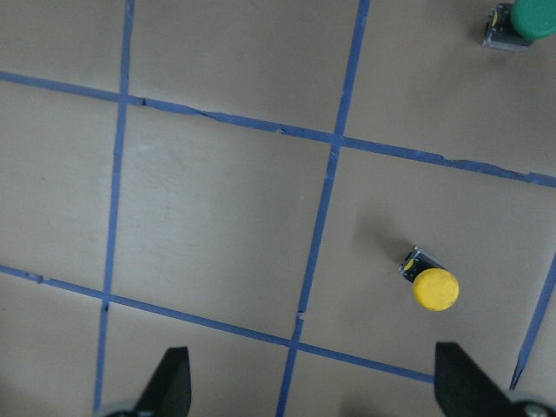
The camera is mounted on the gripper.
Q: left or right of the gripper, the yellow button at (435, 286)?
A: right
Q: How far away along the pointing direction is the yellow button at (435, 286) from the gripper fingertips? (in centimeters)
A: 18.5
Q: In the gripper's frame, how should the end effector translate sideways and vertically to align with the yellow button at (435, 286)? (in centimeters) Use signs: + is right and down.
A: [12.1, 2.9]
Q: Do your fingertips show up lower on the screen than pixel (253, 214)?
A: yes
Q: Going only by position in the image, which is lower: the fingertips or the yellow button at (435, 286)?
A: the fingertips
